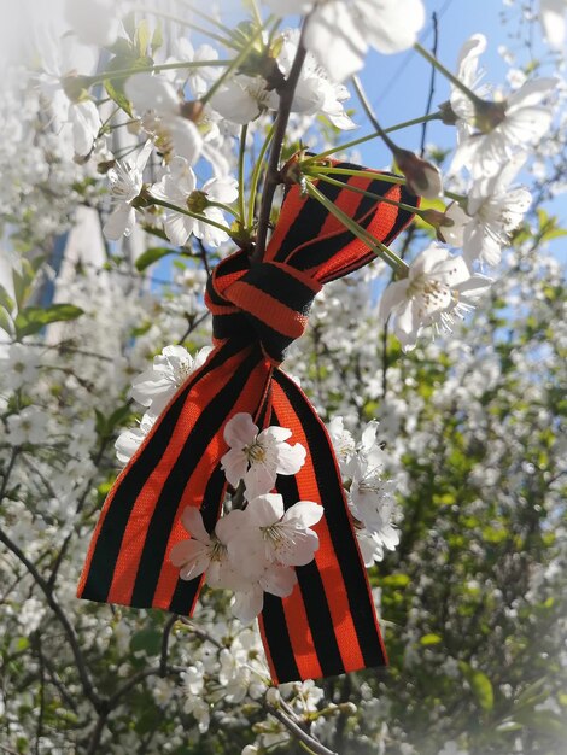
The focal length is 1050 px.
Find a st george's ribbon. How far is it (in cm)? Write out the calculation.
Position in the image: (269, 398)
Opposite edges: (273, 677), (338, 163)
Size in the image = √((338 - 273)² + (677 - 163)²) = 518 px
Physical size ≈ 15.4 cm
Distance from the camera = focal length × physical size / size in the image = 1050 × 15.4 / 518 = 31.2 cm
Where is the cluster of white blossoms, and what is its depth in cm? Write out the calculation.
Position in the image: (477, 208)
Opposite edges: (409, 350), (527, 82)
Size in the image = √((527 - 409)² + (350 - 82)²) = 293 px
Physical size ≈ 7.8 cm
Distance from the camera = focal length × physical size / size in the image = 1050 × 7.8 / 293 = 28.0 cm
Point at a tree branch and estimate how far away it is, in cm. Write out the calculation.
Position in the image: (276, 150)
Opposite edges: (255, 261), (303, 24)
Size in the image = √((303 - 255)² + (261 - 24)²) = 242 px
Physical size ≈ 6.4 cm
Distance from the camera = focal length × physical size / size in the image = 1050 × 6.4 / 242 = 27.8 cm
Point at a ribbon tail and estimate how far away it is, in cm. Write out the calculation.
Position in the image: (334, 571)
Opposite edges: (284, 373), (329, 674)
Size in the image = √((329 - 284)² + (674 - 373)²) = 304 px
Physical size ≈ 9.3 cm
Distance from the camera = focal length × physical size / size in the image = 1050 × 9.3 / 304 = 32.1 cm
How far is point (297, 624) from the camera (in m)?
0.321
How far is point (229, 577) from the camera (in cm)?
29.9
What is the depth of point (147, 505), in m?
0.310
